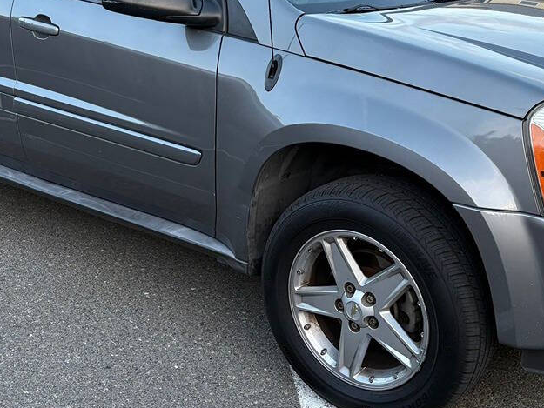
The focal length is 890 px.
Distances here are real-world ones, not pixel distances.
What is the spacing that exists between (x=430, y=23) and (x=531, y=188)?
82 cm

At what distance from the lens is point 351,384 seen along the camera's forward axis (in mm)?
2971

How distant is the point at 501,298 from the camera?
2.55 meters

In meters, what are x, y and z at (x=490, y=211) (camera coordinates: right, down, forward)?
(0.61, 0.02, 2.49)

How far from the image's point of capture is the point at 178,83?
3147 mm

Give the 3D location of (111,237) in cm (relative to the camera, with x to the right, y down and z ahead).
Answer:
(-79, 16, 443)

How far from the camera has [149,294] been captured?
3848 millimetres

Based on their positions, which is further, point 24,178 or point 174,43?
point 24,178

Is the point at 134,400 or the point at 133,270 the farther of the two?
the point at 133,270

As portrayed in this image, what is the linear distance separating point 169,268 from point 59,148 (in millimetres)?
793

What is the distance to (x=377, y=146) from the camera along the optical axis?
2.67 metres

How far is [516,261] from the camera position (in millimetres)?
2487

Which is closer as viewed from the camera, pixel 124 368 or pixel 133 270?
pixel 124 368

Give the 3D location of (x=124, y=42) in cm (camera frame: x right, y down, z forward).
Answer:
(-55, -60, 328)

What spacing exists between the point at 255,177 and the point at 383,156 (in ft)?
1.78

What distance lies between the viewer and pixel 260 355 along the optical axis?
11.1ft

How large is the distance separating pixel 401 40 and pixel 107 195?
1453 mm

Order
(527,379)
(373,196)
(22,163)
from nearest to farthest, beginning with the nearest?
(373,196) < (527,379) < (22,163)

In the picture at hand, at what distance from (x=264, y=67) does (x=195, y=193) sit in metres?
0.57

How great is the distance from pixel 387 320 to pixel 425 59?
0.82m

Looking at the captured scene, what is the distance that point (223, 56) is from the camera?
3041 mm

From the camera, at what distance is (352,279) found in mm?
2865

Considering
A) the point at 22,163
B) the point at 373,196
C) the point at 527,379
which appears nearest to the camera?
the point at 373,196
